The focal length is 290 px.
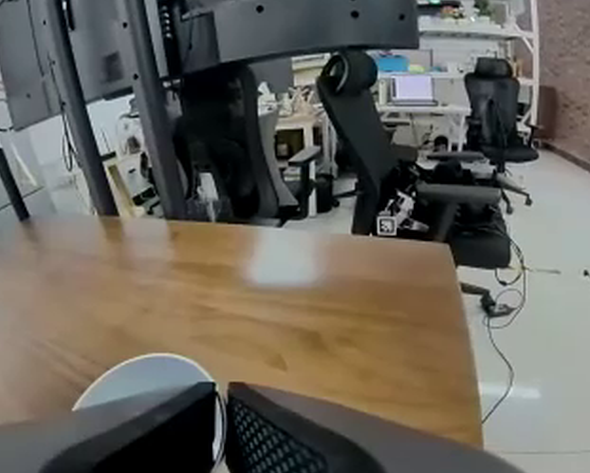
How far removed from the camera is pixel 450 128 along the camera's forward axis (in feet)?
8.502

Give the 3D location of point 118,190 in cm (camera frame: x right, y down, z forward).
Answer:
(-127.7, -35.4, 182.6)

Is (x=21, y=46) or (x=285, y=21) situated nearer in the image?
(x=285, y=21)

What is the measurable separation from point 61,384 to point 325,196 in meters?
2.267

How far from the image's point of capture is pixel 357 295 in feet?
0.955

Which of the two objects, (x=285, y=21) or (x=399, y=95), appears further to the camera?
(x=399, y=95)

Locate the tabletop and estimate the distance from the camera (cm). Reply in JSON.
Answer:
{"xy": [192, 278], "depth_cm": 32.8}

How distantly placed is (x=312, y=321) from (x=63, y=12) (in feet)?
2.385

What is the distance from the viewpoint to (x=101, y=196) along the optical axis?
0.544 metres

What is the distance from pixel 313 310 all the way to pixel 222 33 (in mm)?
473

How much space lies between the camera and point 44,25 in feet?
1.182

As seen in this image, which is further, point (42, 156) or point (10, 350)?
point (42, 156)

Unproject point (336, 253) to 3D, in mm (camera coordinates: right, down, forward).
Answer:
(52, 21, 362)

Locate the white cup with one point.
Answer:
(143,380)

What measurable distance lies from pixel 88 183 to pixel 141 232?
8.91 inches

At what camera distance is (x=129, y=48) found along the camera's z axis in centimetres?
37.5

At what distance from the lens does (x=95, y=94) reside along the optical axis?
0.522 m

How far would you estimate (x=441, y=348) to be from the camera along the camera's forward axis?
22.5 cm

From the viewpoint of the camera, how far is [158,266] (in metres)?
0.352
